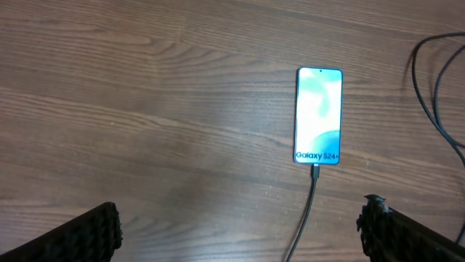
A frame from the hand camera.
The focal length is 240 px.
1. Along the gripper's pointing direction, would the phone at (318, 105) lie beyond a 39 cm advance? Write 1 for yes and 0 for no.
0
2. Lateral offset direction of the phone at (318, 105) relative to the TCP: left or right?
Right.
